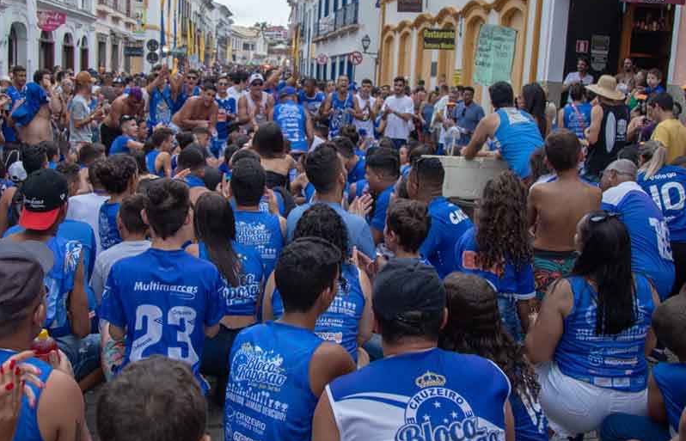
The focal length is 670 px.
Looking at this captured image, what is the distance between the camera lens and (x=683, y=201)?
5239 mm

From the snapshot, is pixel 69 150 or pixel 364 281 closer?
pixel 364 281

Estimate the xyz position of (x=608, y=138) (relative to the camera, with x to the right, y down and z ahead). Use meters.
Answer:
(3.21, -1.00, 8.40)

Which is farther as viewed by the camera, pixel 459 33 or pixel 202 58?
pixel 202 58

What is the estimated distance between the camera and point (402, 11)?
63.4 ft

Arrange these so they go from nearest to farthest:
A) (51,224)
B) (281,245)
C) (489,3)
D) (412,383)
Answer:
(412,383) < (51,224) < (281,245) < (489,3)

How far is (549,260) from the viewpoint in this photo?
4.69 meters

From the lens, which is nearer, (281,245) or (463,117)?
(281,245)

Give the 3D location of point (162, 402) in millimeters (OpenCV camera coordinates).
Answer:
(-435, 438, 1620)

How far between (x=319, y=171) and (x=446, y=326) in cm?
188

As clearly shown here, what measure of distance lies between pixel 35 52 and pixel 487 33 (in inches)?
508

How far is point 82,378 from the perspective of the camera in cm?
394

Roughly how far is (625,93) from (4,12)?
1348 centimetres

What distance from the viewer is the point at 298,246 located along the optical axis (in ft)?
8.37

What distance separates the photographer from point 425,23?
19.9 meters

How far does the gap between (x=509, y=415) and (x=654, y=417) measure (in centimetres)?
148

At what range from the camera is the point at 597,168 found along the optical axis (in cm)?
861

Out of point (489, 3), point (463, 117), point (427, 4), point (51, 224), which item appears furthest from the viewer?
point (427, 4)

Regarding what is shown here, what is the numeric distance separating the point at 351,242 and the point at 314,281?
56.8 inches

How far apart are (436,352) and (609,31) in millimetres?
12068

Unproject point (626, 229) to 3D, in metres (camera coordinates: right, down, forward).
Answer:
(1.39, 0.04, 3.45)

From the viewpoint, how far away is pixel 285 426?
2.41m

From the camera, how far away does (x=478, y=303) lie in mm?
2584
